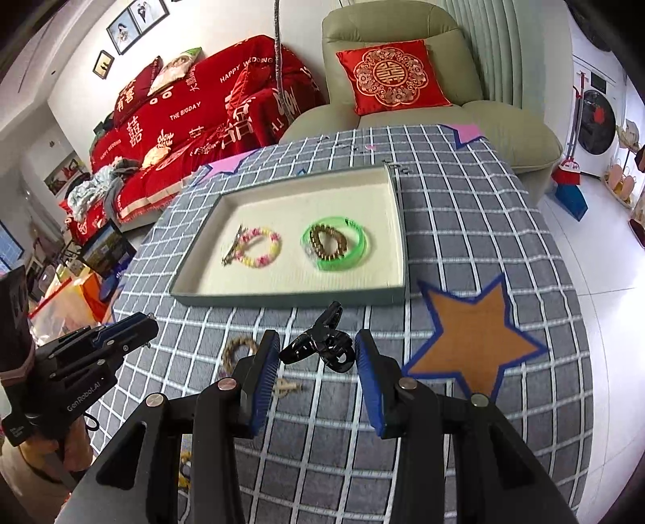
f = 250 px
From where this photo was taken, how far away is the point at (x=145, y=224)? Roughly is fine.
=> The estimated depth of the point at (x=145, y=224) from the camera is 153 cm.
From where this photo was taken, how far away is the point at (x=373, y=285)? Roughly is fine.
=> The estimated depth of the point at (x=373, y=285) from the camera is 26 cm.
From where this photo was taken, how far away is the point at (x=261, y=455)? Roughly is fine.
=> The estimated depth of the point at (x=261, y=455) from the camera is 18 cm.
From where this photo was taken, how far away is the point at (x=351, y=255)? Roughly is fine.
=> The estimated depth of the point at (x=351, y=255) from the camera is 27 cm.
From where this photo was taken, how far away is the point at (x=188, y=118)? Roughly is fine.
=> The estimated depth of the point at (x=188, y=118) from the camera is 134 cm.
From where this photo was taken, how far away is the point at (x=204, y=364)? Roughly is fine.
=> The estimated depth of the point at (x=204, y=364) from the camera is 25 cm.
